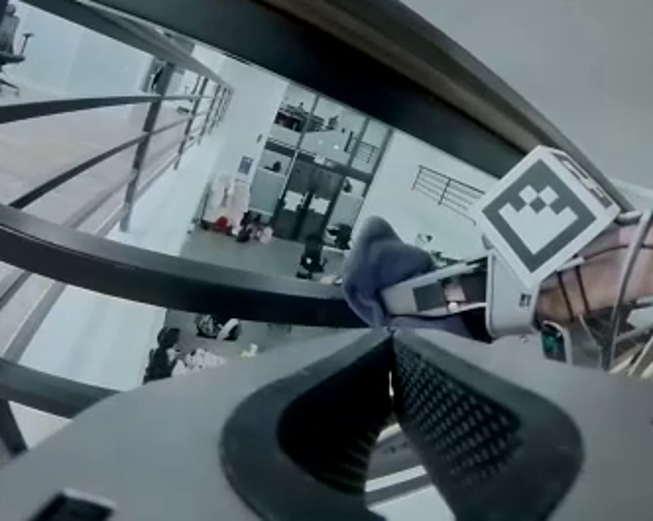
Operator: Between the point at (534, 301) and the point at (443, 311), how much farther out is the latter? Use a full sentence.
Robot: The camera's distance to the point at (443, 311) is greater than its distance to the point at (534, 301) by 2.3 inches.
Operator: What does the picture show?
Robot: A gripper's view of a bluish-purple cloth by a dark railing, with a white-walled room on the level below.
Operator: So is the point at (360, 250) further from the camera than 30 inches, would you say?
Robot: No.
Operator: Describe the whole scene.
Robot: The view looks down past dark metal railings from an upper level into a bright, white-walled room with a grey floor. A bluish-purple cloth is near the gripper, next to a white device carrying a black-and-white square marker and a person's arm. Below are dark chairs, assorted items on the floor and tall dark-framed glass doors and windows.
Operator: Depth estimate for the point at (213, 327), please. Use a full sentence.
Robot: The distance between the lens and the point at (213, 327) is 176.0 inches.
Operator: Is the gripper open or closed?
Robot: It looks closed, with the fingertips together.
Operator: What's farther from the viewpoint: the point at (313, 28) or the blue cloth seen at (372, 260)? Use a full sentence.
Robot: Comparing the blue cloth seen at (372, 260) and the point at (313, 28), the more distant object is the blue cloth seen at (372, 260).
